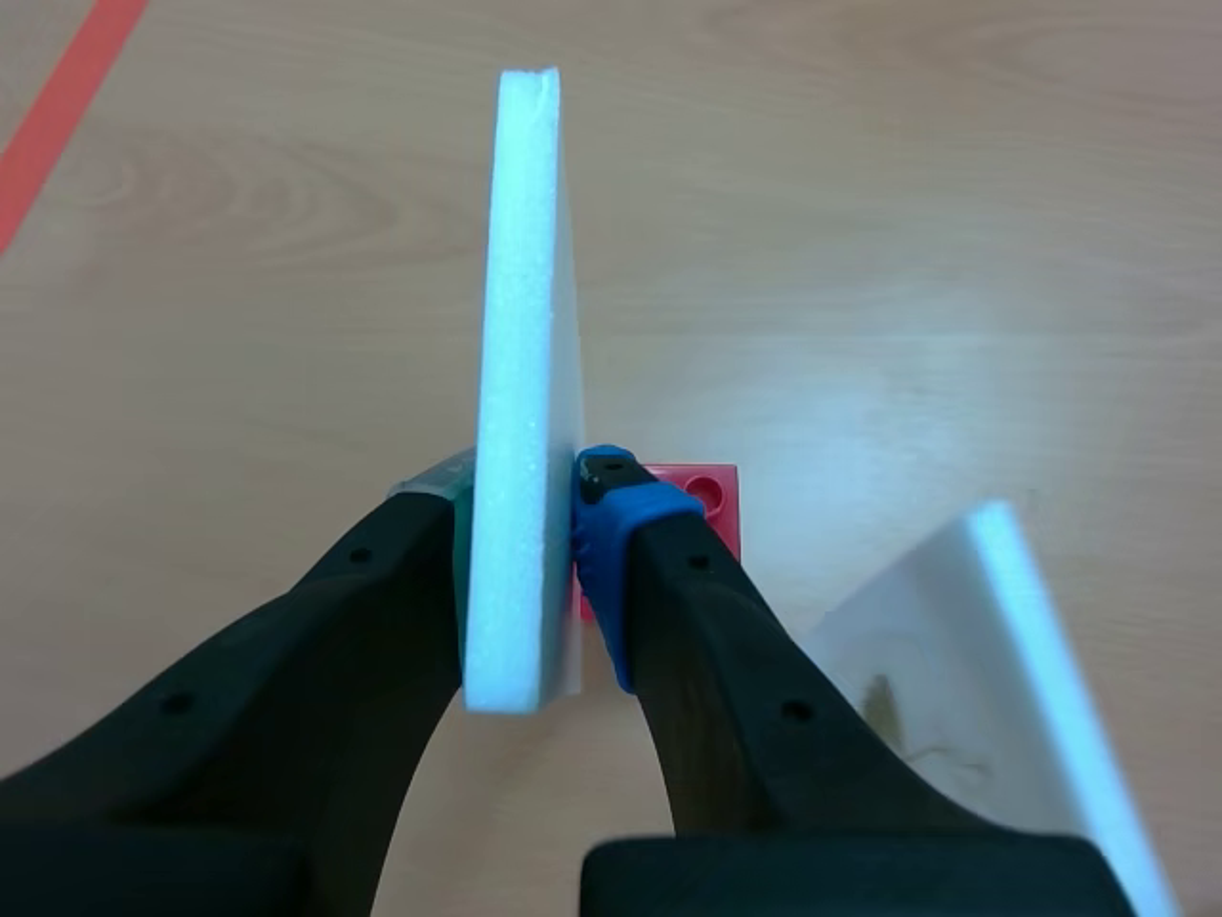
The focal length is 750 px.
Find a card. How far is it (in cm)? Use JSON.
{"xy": [520, 383], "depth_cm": 9.3}
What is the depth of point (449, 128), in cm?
25.1
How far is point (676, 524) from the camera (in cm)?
9.8
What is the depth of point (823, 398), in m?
0.209
